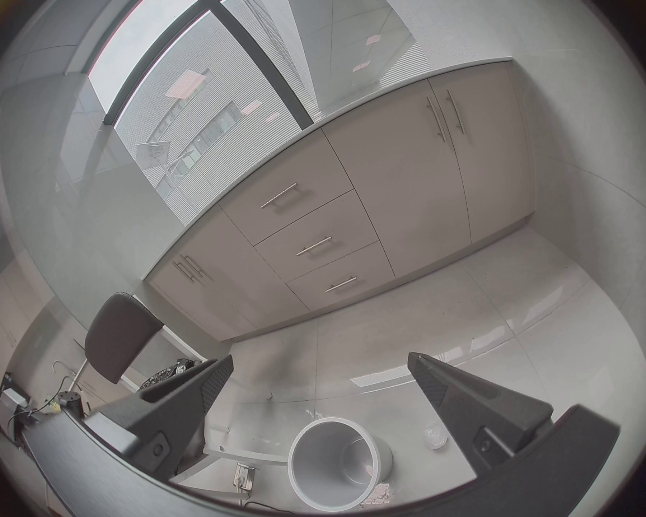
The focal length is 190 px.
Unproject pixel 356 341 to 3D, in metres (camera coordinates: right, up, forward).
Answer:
(0.152, -0.376, 0.790)

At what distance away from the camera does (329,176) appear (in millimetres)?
570

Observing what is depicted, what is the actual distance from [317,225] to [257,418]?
93.1 centimetres

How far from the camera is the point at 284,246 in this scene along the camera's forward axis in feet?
2.358

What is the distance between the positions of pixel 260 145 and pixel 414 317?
4.154ft

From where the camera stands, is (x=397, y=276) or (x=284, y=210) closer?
(x=284, y=210)

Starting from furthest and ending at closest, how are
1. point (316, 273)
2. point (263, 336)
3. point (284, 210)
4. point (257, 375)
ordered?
point (263, 336) > point (257, 375) > point (316, 273) > point (284, 210)

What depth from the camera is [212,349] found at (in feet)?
3.513

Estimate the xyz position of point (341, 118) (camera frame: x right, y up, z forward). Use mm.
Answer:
(56, 410, 469)

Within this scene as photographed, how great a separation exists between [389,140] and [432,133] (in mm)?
147

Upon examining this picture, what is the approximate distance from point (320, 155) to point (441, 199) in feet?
1.482

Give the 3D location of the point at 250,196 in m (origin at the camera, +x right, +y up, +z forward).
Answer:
(-0.251, 0.219, 0.606)

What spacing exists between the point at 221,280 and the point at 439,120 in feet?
3.553

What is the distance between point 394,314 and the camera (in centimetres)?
79.6

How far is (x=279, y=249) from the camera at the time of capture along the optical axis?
2.385ft

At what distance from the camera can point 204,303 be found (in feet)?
3.022

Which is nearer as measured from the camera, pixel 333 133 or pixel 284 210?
pixel 333 133

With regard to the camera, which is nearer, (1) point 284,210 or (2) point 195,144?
(1) point 284,210

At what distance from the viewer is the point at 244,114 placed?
90.4 cm

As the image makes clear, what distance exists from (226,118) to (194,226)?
792 mm

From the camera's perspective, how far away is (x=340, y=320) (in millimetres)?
939

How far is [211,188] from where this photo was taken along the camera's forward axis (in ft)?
3.896

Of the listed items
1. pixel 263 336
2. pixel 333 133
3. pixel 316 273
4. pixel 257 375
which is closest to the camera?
pixel 333 133
